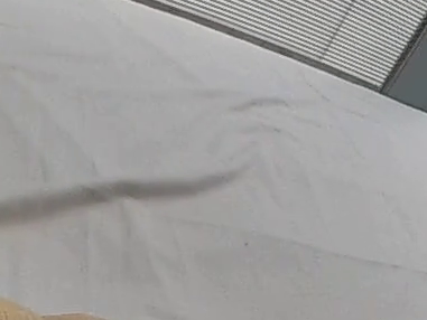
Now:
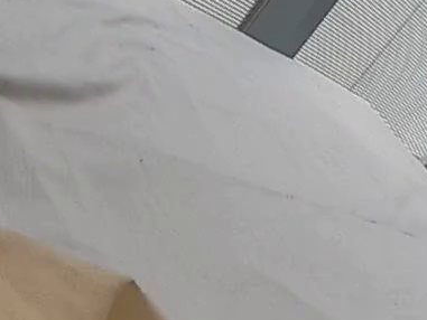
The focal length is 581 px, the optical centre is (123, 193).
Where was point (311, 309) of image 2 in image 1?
out of view
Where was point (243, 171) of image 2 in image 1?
[349, 245]
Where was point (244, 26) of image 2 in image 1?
[387, 85]
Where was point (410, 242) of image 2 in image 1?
out of view
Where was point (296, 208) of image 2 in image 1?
[398, 278]
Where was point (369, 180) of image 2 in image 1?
out of view
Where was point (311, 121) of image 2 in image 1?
out of view
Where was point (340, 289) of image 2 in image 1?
out of view
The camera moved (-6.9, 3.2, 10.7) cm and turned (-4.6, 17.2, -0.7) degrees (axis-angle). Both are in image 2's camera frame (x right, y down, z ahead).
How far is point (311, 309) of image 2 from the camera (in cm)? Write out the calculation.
In image 1: out of view, so can't triangulate
Estimated depth ~ 46.7 cm
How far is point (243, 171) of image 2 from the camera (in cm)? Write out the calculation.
In image 1: (349, 245)
Lens distortion: too large to triangulate
Estimated depth ~ 62.1 cm
